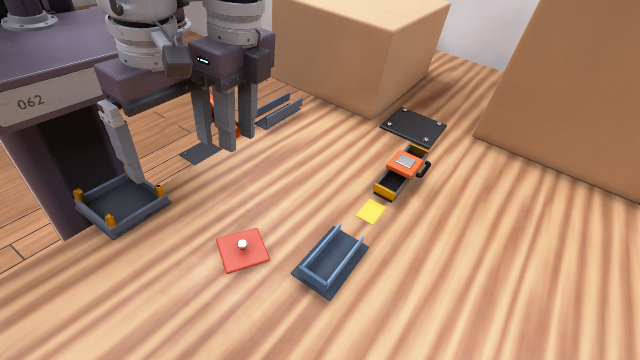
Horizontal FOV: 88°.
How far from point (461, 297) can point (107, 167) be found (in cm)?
99.0

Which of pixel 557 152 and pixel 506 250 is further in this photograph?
pixel 557 152

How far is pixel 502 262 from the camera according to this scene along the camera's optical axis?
74.4 cm

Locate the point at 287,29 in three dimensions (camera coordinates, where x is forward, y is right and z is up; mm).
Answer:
(1133, -111, 512)

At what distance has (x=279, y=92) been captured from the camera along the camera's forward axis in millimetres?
2845

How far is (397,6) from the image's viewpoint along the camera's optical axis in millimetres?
1143

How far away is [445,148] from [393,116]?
0.209 meters

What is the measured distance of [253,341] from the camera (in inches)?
21.88

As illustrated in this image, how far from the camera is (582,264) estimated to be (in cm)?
76.7

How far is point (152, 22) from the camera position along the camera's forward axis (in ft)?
1.114

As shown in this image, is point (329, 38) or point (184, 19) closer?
point (184, 19)

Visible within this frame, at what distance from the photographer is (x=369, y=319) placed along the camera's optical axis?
1.995ft

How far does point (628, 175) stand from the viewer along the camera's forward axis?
93.5 centimetres

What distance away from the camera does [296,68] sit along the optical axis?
1195 millimetres

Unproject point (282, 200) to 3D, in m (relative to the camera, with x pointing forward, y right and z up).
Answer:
(0.807, -0.091, -0.050)

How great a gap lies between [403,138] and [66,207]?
100.6 cm

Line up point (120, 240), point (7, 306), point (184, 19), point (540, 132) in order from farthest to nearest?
point (540, 132) > point (184, 19) > point (120, 240) > point (7, 306)

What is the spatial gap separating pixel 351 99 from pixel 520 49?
1.651ft

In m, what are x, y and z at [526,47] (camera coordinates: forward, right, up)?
(0.919, 0.570, 0.366)

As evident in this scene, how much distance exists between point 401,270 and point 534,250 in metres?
0.345

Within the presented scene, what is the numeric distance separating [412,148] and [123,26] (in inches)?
31.95

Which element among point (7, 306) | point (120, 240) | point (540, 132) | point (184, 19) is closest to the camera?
point (7, 306)

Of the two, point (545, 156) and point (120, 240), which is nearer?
point (120, 240)
